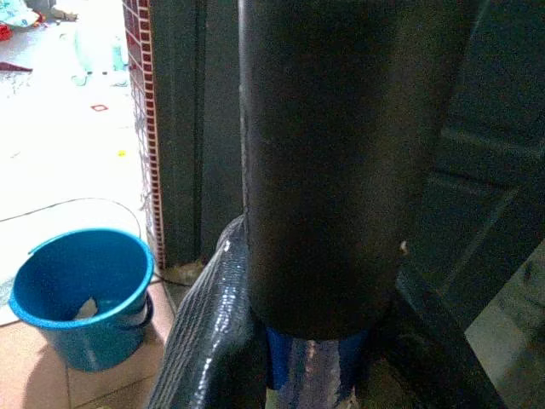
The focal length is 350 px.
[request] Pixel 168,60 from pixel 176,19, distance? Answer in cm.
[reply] Roughly 7.8 centimetres.
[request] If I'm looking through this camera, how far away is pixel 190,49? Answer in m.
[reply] Estimated at 0.663 metres.
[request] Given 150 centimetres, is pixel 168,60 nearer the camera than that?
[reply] yes
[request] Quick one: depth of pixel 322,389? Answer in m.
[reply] 0.065 metres, roughly.
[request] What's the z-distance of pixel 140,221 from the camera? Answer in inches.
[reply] Looks like 46.0 inches.
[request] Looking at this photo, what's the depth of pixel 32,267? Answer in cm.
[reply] Somewhere near 72.4 centimetres.
